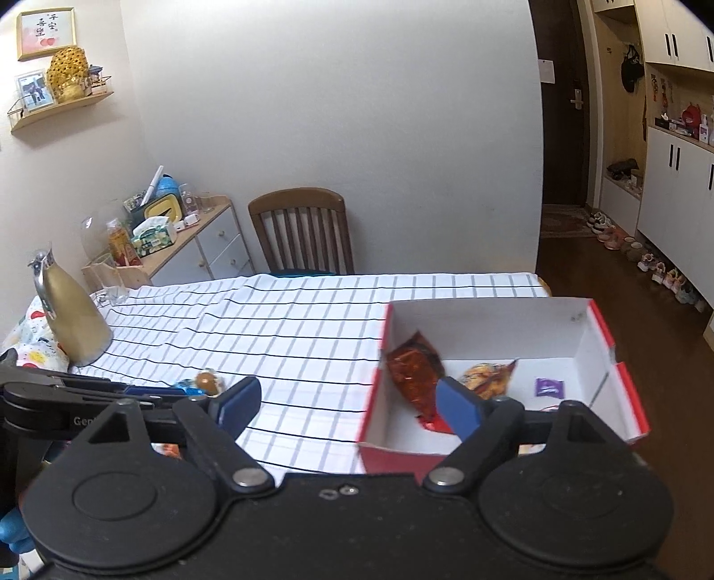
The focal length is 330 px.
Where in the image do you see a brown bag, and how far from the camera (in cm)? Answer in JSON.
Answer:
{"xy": [410, 373], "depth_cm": 36.9}

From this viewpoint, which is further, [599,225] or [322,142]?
[599,225]

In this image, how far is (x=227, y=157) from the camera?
47.09 inches

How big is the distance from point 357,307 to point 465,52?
969mm

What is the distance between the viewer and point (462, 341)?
16.86 inches

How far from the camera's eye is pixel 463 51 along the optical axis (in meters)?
0.836

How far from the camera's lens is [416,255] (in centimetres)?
134.3

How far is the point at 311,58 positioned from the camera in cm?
93.4

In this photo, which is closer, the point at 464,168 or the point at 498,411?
the point at 498,411

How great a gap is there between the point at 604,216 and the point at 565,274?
0.965 meters

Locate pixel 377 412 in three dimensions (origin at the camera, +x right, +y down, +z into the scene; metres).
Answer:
(0.027, 0.109, 0.321)

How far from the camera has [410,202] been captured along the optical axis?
1213 mm

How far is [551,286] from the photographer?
5.539ft

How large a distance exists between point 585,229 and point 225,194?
2539 mm

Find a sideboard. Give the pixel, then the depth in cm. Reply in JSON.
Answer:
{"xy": [196, 244], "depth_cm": 107.8}

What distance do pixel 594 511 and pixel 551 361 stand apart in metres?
0.443

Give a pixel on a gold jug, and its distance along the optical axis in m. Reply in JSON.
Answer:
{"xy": [74, 314], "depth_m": 0.549}

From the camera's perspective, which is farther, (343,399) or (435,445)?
(343,399)

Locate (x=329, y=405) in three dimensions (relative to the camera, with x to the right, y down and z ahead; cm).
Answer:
(-2.9, 13.5, 43.1)

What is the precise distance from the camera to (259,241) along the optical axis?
140.8 centimetres
